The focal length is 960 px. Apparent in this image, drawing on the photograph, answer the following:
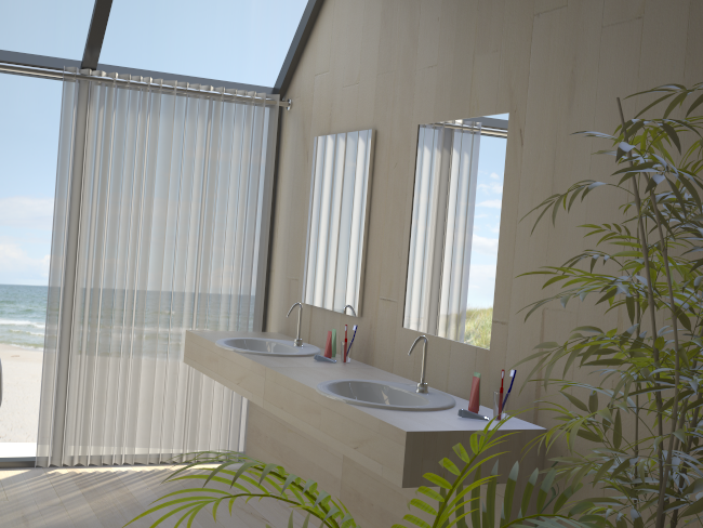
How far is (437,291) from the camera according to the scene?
3.87 metres

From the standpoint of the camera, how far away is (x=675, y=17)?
109 inches

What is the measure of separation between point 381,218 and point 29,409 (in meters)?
11.9

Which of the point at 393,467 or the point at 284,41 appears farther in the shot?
the point at 284,41

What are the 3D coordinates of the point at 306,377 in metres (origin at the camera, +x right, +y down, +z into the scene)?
(-0.18, 0.45, 3.86)

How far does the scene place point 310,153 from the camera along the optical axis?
16.7 ft

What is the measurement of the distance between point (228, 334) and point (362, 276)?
99 centimetres

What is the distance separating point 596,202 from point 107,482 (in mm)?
3010

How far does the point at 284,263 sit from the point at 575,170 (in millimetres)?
2458

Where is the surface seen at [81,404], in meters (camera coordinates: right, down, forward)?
(-1.43, 0.74, 5.02)

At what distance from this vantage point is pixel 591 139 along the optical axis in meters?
3.08

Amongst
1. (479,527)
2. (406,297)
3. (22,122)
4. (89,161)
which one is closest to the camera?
(479,527)

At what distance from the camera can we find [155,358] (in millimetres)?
5114

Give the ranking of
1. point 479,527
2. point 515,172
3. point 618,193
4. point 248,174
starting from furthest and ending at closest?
point 248,174 > point 515,172 > point 618,193 > point 479,527

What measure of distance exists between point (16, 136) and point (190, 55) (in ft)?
9.78

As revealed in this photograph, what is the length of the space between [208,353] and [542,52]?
7.56 ft

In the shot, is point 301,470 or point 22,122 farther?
point 22,122

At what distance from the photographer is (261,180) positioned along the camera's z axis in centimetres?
537

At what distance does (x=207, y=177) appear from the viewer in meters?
5.25

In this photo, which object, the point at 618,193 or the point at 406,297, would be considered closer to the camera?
the point at 618,193

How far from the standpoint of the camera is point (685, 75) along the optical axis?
2.74 metres

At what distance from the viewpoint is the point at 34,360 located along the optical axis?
1471 cm

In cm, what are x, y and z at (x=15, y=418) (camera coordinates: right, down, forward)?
(-521, 239, 1468)
